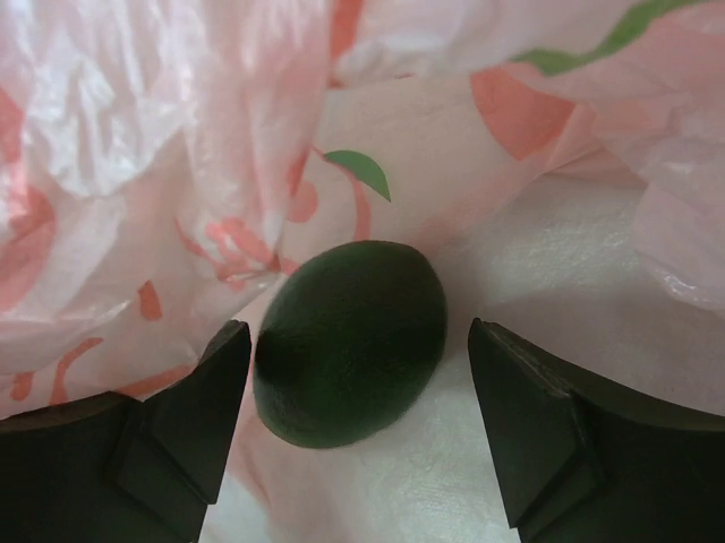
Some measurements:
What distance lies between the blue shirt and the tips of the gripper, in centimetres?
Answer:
not in the image
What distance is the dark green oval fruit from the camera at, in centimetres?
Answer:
about 13.3 centimeters
